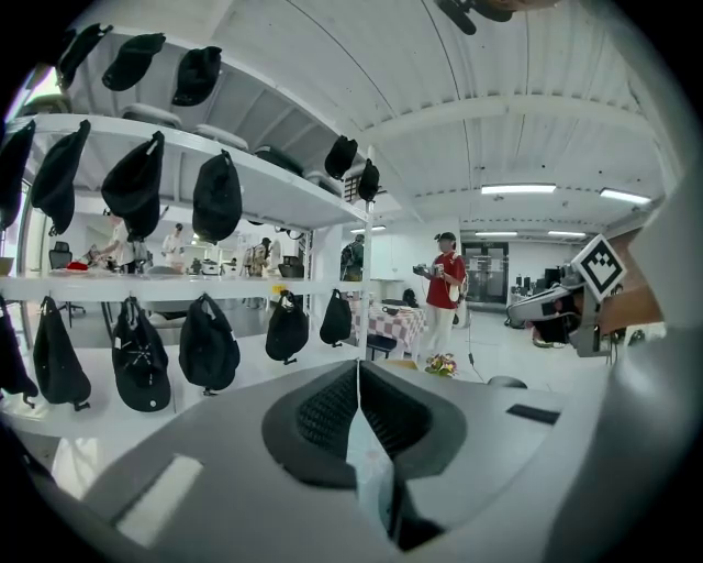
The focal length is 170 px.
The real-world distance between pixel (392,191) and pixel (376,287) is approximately two hundred sixty-one centimetres.
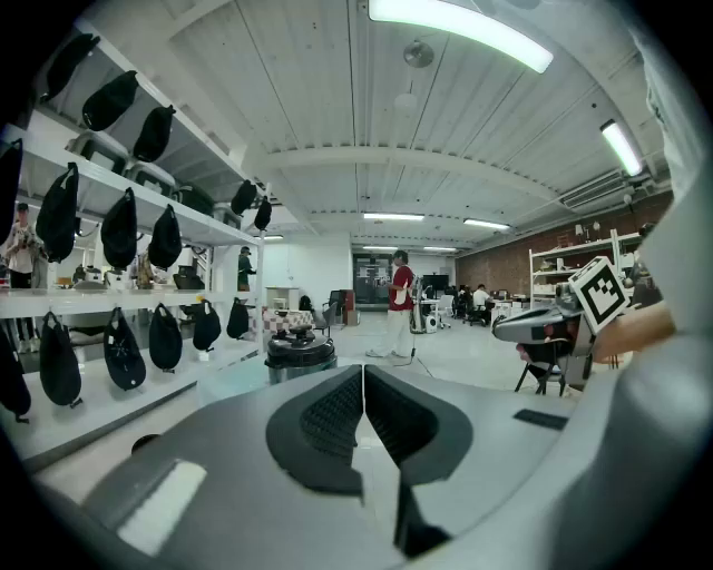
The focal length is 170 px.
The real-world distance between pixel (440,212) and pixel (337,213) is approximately two hundred fifty-two centimetres.
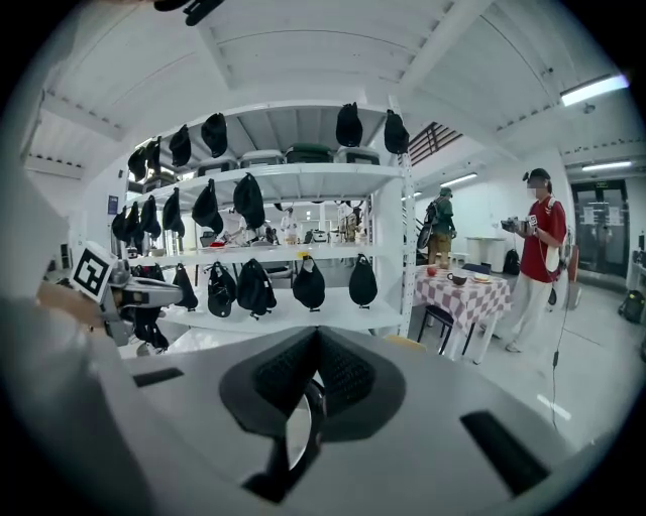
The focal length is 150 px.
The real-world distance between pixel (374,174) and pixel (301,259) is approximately fifty-nine centimetres.
